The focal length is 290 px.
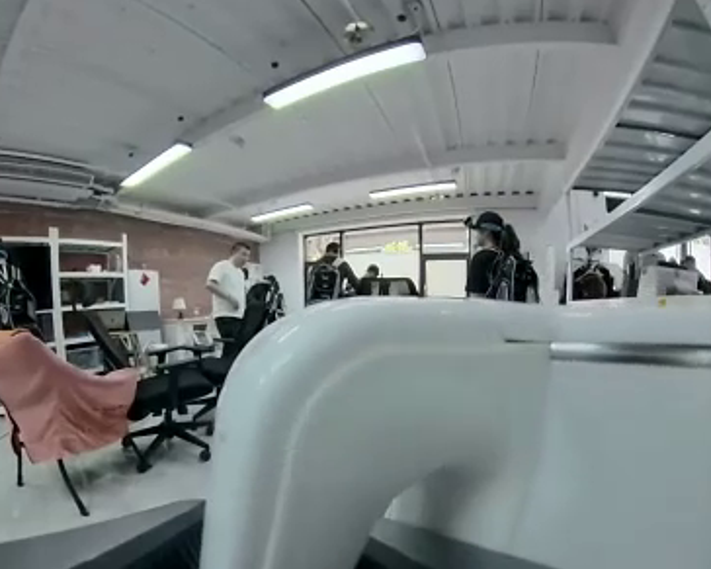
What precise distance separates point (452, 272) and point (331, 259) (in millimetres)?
2886

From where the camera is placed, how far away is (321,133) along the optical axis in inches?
132.66

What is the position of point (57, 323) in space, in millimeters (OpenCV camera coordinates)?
(-3259, 253, 2194)

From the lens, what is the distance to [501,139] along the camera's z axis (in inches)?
140.81

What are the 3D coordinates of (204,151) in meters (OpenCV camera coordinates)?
(-1.714, -1.714, 3.257)

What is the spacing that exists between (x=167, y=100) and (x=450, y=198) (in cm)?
450.7

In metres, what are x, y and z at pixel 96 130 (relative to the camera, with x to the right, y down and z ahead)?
(-2.454, -1.800, 2.231)

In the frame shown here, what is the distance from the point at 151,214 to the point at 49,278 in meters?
2.098

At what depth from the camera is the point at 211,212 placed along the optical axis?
15.789 feet

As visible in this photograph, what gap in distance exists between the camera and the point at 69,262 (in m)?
2.816

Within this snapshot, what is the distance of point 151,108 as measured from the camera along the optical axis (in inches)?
89.93

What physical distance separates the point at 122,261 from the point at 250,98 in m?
2.638

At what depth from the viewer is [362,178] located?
4.211m

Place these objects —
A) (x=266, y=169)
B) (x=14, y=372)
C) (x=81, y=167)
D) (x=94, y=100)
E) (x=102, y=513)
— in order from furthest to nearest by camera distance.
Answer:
(x=266, y=169)
(x=81, y=167)
(x=94, y=100)
(x=102, y=513)
(x=14, y=372)

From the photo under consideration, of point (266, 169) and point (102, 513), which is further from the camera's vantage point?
point (266, 169)

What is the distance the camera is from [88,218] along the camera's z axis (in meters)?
3.215

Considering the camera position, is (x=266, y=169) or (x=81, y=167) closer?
(x=81, y=167)

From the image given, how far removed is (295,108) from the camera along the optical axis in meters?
2.836

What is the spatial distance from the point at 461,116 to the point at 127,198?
457.2 centimetres

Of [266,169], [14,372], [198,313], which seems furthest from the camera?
[198,313]

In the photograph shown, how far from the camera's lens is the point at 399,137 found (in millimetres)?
3592

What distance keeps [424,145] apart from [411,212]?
5.850 feet
